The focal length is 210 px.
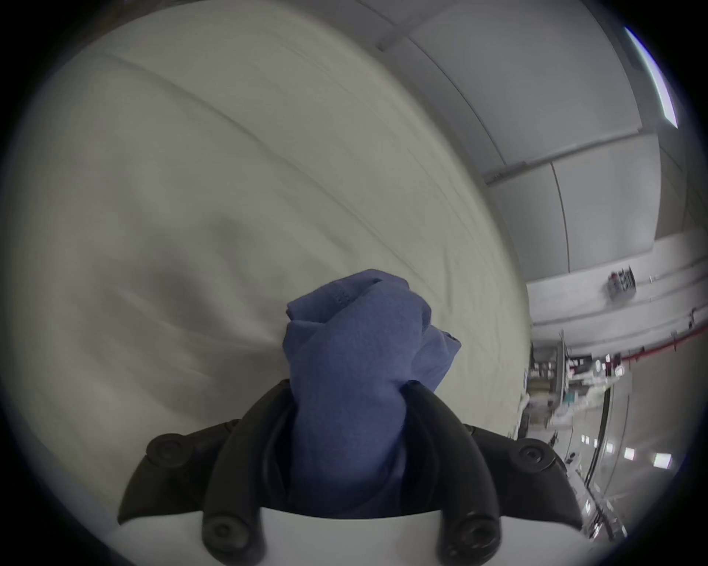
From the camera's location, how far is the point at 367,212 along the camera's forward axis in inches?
7.73

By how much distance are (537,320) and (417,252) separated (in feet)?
8.840

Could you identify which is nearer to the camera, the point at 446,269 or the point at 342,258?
the point at 342,258

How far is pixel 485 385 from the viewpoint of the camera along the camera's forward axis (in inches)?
14.22

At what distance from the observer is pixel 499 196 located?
113.9 cm

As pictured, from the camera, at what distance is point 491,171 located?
3.406ft

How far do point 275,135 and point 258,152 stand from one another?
2.8cm

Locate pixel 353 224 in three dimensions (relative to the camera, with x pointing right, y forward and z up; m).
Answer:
(-0.001, 0.183, 0.054)

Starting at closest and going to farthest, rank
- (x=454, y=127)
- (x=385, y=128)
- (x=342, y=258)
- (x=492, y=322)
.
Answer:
(x=342, y=258) → (x=385, y=128) → (x=492, y=322) → (x=454, y=127)

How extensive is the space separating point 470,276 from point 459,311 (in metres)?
0.094

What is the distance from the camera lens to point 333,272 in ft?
0.537

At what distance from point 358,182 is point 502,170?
138.5cm

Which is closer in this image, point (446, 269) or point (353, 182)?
point (353, 182)

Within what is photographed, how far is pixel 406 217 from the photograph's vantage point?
239 mm

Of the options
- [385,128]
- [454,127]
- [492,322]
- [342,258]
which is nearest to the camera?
[342,258]

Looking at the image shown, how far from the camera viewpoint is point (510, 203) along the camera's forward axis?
1.132 metres

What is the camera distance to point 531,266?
146.1cm

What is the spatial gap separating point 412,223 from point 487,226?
1.508 feet

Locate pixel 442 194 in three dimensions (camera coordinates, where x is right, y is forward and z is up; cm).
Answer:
(15.9, 33.4, 16.1)

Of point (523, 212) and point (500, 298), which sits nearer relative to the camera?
point (500, 298)

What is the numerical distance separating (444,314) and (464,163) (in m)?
0.601

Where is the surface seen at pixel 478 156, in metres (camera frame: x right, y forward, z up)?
(0.777, 1.003, 0.797)

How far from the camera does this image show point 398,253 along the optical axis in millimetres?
216
